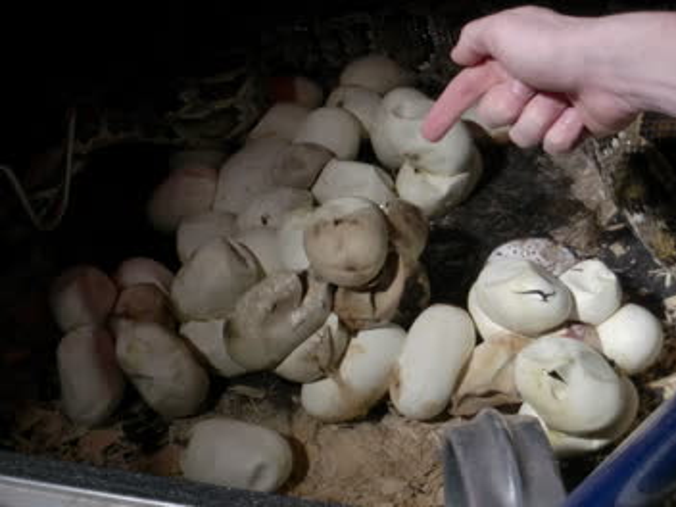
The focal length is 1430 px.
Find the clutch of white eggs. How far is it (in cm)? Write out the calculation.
Location: (344, 292)
Edge pixels: (56, 281), (655, 321)
Span in pixels = √((655 - 56)² + (321 - 281)²) = 600 px
Real span ≈ 42.0 cm
Distance from the camera = focal length × real span / span in pixels = 1430 × 42.0 / 600 = 100.1 cm
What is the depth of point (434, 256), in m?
1.130
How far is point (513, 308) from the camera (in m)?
0.971
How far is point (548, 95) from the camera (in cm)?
93.6
